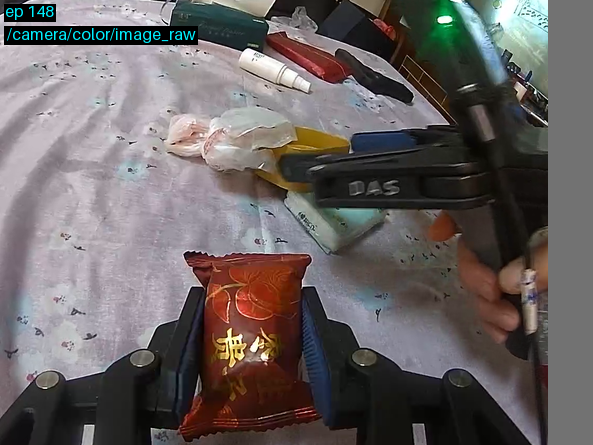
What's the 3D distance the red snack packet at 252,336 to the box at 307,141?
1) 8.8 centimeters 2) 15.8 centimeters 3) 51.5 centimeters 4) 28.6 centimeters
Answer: 2)
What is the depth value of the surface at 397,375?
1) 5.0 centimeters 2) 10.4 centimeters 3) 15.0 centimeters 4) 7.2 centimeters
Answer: 4)
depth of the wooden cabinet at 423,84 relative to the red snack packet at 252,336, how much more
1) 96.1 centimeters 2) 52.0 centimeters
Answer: 1)
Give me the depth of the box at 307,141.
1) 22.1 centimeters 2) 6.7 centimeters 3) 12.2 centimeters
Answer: 1)
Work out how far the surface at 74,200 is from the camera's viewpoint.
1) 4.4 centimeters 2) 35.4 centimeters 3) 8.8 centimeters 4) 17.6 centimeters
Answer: 4)
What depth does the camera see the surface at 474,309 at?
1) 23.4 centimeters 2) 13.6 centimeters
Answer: 1)
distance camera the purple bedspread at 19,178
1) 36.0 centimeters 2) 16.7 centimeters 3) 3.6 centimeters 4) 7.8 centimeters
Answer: 2)
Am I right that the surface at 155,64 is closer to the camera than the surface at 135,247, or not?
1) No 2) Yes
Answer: 1)
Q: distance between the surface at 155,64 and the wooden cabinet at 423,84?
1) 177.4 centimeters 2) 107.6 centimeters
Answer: 2)
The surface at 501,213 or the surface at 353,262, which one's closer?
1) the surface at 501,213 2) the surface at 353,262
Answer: 1)
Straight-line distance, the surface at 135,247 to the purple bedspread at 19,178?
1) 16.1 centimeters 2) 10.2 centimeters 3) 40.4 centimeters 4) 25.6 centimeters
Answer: 2)
